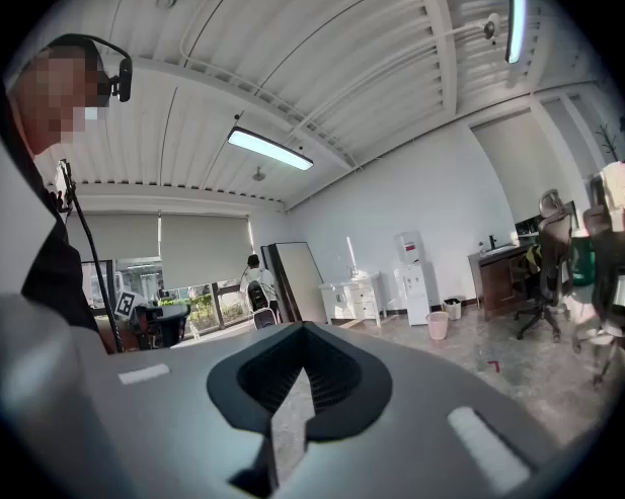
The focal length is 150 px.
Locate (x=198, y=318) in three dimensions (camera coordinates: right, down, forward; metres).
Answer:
(-1.998, 1.227, 2.174)

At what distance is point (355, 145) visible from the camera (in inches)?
87.45

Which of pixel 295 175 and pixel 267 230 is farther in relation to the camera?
pixel 267 230

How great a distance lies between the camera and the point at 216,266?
2.543 metres

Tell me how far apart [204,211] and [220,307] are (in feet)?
6.028

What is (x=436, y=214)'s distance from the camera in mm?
1946

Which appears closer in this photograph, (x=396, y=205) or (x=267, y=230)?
(x=396, y=205)

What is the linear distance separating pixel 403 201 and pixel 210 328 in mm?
3980

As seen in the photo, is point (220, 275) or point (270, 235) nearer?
point (220, 275)

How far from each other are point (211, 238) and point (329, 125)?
9.054ft

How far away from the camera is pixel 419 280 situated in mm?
1810

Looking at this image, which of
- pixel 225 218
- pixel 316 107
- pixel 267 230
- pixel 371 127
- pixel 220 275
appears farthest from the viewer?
pixel 267 230

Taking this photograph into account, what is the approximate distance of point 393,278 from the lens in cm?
244.4

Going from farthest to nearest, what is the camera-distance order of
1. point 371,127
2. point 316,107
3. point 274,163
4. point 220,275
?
1. point 220,275
2. point 274,163
3. point 371,127
4. point 316,107

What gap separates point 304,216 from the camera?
3.672 m

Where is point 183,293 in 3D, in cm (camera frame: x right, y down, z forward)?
(-219.8, 76.2, 209.9)

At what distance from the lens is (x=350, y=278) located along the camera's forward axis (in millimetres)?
2907

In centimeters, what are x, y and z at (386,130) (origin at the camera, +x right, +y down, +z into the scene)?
(118.8, -187.9, 192.5)

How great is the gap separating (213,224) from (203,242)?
440mm

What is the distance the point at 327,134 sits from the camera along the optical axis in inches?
73.42

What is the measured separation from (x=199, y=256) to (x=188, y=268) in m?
0.281

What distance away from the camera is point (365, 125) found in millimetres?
1795

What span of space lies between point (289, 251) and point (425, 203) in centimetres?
262.0
